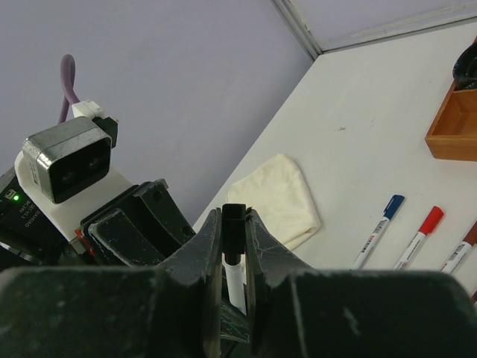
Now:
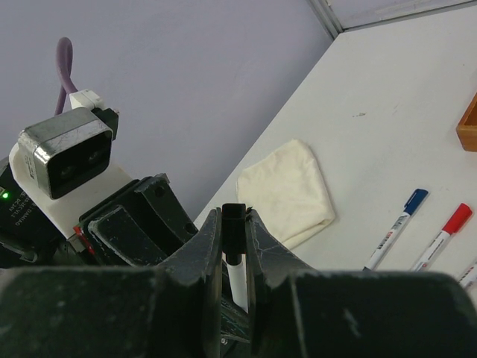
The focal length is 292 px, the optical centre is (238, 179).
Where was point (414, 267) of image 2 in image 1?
[395, 267]
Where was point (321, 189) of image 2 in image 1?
[307, 199]
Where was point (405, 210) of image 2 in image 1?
[384, 215]
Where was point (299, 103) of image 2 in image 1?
[283, 120]
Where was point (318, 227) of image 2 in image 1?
[305, 236]
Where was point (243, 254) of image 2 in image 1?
moved
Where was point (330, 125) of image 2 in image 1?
[313, 139]
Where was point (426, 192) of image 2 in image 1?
[403, 198]
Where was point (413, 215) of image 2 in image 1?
[392, 219]
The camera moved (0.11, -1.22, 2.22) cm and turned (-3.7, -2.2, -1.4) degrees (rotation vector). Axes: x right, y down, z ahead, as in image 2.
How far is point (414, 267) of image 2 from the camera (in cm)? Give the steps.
Same point in image 1: (395, 267)
Lens distortion: small
With the camera's turn undone = (395, 267) rotated by (3.7, 2.2, 1.4) degrees = (405, 252)
Shift in y = 252 - 267 = -15 px
Pixels from centre = 252 - 179 = 73 px
Depth = (focal length * move down - pixels from centre * move ahead) / shift = (292 * (-1.22) - 73 * 2.22) / (-15) = (-356.24 - 162.06) / (-15) = -518.3 / (-15) = 34.6 cm
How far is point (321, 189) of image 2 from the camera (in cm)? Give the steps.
Same point in image 1: (307, 199)
Lens distortion: small
With the camera's turn undone = (307, 199) rotated by (3.7, 2.2, 1.4) degrees = (318, 182)
Shift in y = 182 - 189 = -7 px, too small to triangulate
Depth ~ 51.2 cm
